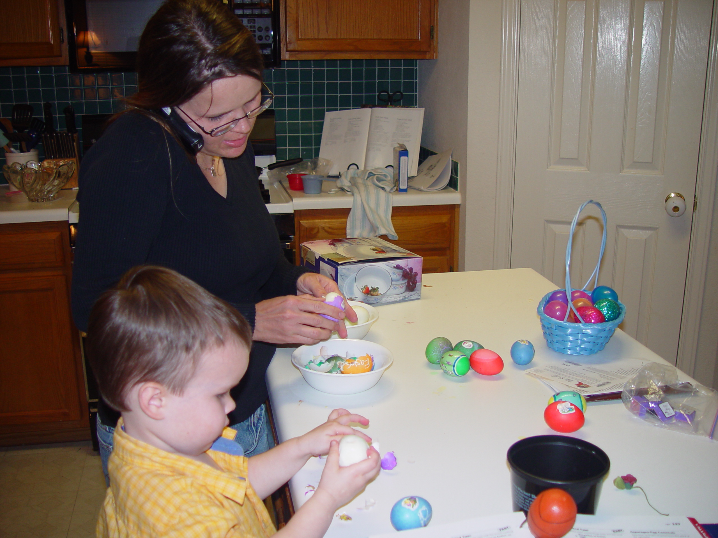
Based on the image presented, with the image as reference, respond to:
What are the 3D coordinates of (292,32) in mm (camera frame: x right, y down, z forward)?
(-293, -1046, 2650)

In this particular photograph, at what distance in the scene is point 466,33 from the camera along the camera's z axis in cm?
240

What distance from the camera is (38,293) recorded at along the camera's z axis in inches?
92.0

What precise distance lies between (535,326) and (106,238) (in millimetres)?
941

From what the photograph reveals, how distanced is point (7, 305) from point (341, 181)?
142cm

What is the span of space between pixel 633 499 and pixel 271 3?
2.43m

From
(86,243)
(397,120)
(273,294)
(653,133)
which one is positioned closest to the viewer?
(86,243)

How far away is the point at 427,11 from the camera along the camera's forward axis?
271 centimetres

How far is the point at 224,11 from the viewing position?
108 centimetres

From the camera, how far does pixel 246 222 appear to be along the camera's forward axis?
1215 millimetres

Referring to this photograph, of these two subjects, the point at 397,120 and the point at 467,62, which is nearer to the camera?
the point at 467,62

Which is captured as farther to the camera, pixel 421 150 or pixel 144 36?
pixel 421 150

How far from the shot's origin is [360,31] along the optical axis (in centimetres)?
268

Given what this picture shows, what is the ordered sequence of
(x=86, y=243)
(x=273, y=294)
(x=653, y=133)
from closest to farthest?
1. (x=86, y=243)
2. (x=273, y=294)
3. (x=653, y=133)

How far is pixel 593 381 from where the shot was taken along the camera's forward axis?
3.66 ft

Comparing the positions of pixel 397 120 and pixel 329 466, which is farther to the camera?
pixel 397 120

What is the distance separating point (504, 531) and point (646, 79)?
2.13m

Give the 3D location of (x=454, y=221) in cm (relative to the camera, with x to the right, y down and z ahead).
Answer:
(42, -21, 262)

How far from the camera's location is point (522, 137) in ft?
8.09

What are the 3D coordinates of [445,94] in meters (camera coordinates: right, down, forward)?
(0.39, -0.79, 2.70)

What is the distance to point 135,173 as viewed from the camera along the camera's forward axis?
3.29 feet

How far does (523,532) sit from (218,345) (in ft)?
1.46

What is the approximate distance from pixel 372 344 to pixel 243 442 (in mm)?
351
